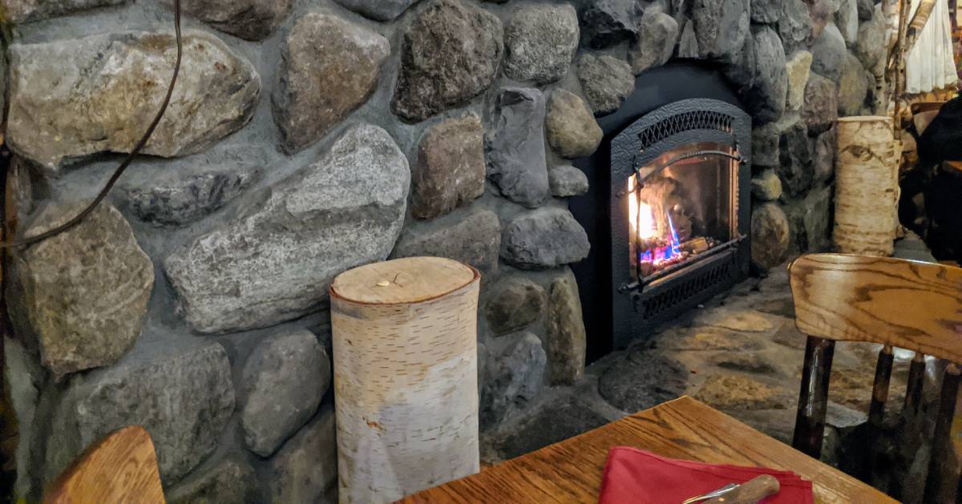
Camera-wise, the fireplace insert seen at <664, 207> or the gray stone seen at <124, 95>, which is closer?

the gray stone

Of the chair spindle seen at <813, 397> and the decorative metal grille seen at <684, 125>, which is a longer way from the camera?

I think the decorative metal grille.

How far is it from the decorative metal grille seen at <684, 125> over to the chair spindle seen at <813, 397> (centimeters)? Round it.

Close to 143 centimeters.

